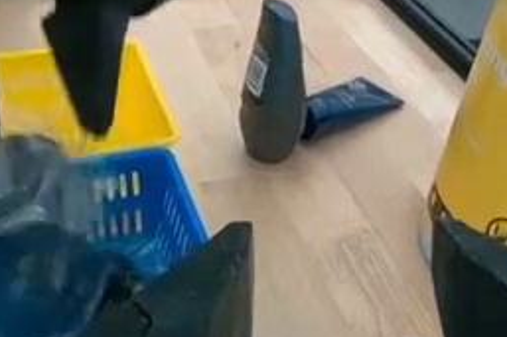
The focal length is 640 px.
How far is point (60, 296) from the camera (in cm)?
25.3
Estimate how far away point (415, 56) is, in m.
0.576
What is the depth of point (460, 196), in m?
0.338
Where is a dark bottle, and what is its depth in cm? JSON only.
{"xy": [273, 91], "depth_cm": 39.4}
